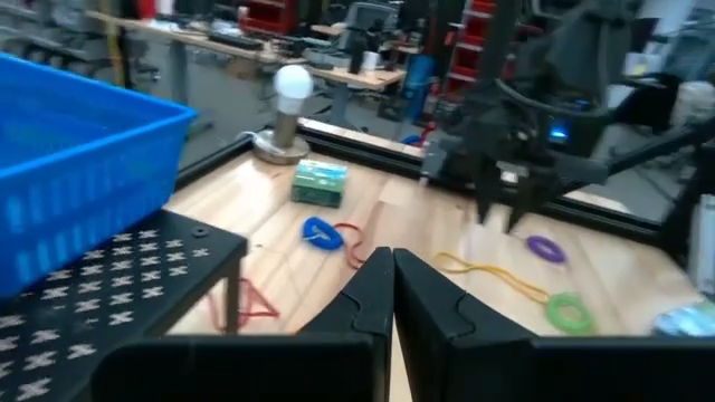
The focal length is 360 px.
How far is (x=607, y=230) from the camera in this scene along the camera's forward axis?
0.612 m

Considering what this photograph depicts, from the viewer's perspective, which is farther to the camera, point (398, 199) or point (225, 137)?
point (225, 137)

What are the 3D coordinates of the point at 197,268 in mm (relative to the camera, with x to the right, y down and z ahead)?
(-78, 31, 172)

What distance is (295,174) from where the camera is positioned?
1.732 ft

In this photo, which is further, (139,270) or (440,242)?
(440,242)

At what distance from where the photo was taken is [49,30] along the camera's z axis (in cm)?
235.0

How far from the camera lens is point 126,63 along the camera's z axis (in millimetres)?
2481

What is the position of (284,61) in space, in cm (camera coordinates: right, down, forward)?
(-39.5, -74.0, 187.2)

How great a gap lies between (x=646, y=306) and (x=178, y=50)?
9.264ft

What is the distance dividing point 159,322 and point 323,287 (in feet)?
0.775

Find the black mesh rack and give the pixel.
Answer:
[101,324]

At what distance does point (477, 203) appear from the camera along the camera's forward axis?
442 millimetres

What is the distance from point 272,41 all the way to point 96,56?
4.109 ft

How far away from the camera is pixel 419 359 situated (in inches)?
2.96

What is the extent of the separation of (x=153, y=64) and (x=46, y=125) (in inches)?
152.14

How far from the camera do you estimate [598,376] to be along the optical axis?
0.118ft

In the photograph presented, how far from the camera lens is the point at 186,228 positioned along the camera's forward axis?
0.197 meters

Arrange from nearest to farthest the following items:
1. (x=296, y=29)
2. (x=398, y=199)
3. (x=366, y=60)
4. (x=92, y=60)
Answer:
(x=398, y=199)
(x=366, y=60)
(x=92, y=60)
(x=296, y=29)
